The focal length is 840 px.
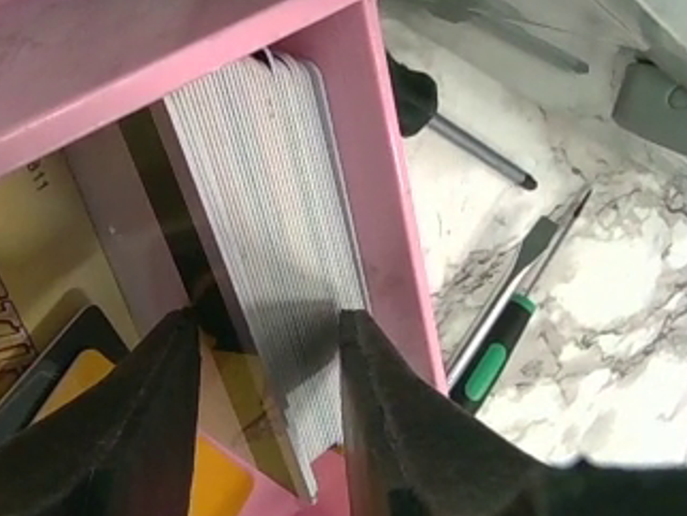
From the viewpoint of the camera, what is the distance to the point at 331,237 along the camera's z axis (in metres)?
0.138

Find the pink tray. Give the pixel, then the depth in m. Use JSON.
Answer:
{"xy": [45, 45], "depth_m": 0.110}

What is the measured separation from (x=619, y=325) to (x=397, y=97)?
0.658 ft

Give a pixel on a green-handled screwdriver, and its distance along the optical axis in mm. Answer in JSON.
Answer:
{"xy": [493, 355], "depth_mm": 282}

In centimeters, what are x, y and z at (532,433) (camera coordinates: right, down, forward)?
(7.5, 7.0, 34.0)

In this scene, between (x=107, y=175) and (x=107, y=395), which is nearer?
(x=107, y=395)

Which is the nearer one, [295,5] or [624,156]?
[295,5]

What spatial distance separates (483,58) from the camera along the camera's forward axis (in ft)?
0.743

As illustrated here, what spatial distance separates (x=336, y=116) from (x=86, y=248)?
2.63 inches

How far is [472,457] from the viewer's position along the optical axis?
8.4cm

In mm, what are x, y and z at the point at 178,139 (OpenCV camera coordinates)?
(-23, -16, 112)

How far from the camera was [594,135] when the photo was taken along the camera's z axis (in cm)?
30.1

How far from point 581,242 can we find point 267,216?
218 millimetres

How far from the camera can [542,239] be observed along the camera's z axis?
0.872 ft

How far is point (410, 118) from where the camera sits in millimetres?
210

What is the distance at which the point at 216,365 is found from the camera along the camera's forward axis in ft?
0.499

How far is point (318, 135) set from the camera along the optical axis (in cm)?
12.9

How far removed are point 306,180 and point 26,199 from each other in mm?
61
